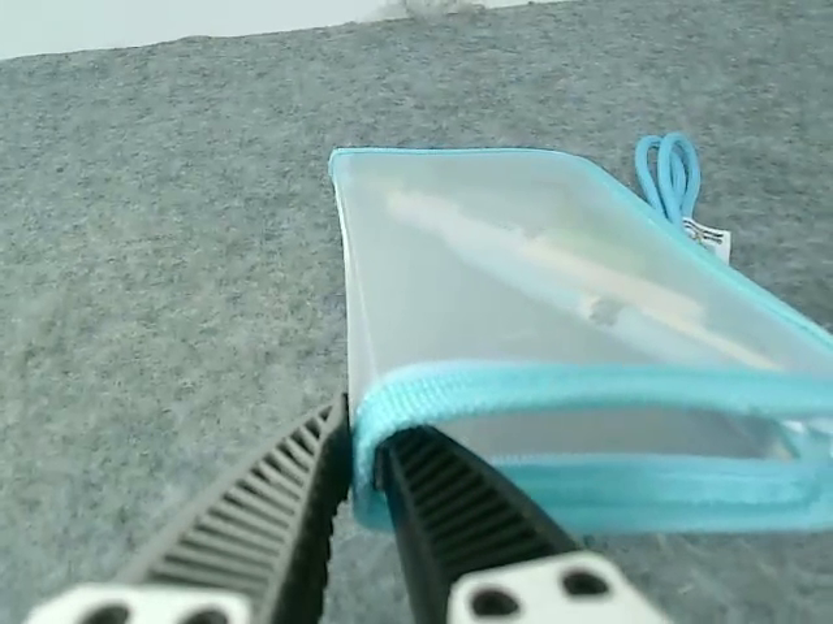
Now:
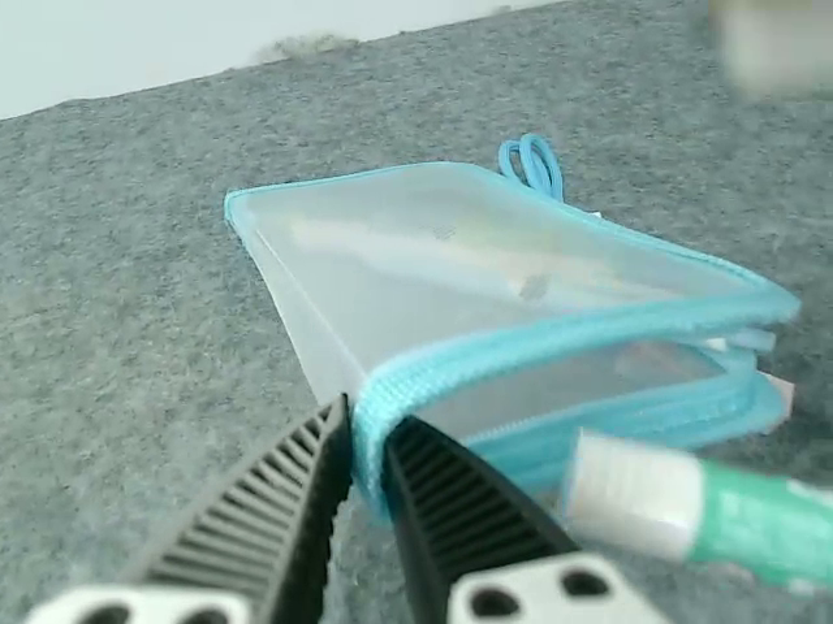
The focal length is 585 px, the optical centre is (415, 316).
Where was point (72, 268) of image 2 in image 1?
[185, 201]
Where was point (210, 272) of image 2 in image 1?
[317, 223]
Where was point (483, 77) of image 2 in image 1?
[613, 58]
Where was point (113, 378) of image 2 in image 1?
[217, 314]
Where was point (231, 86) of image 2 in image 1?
[351, 39]
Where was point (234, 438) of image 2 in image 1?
[330, 390]
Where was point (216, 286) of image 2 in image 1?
[322, 238]
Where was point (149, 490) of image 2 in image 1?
[243, 427]
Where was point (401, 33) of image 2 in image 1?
[530, 3]
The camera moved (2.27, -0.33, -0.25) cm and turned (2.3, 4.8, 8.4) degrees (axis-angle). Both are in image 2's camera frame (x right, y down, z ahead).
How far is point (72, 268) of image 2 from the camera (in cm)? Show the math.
In image 1: (185, 201)
Lens distortion: small
With the camera's turn undone = (185, 201) rotated by (-2.3, -4.8, -8.4) degrees = (115, 261)
Parallax in x = 115 - 72 = 43 px
Pixels from centre = 115 - 415 = -300 px
Depth = (focal length * move right - pixels from centre * move ahead) / parallax = (585 * 2.27 - (-300) * (-0.25)) / 43 = (1327.95 - 75) / 43 = 1252.95 / 43 = 29.1 cm
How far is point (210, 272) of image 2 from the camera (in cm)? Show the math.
In image 1: (317, 223)
Lens distortion: small
With the camera's turn undone = (317, 223) rotated by (-2.3, -4.8, -8.4) degrees = (255, 264)
Parallax in x = 255 - 210 = 45 px
Pixels from centre = 255 - 415 = -160 px
Depth = (focal length * move right - pixels from centre * move ahead) / parallax = (585 * 2.27 - (-160) * (-0.25)) / 45 = (1327.95 - 40) / 45 = 1287.95 / 45 = 28.6 cm
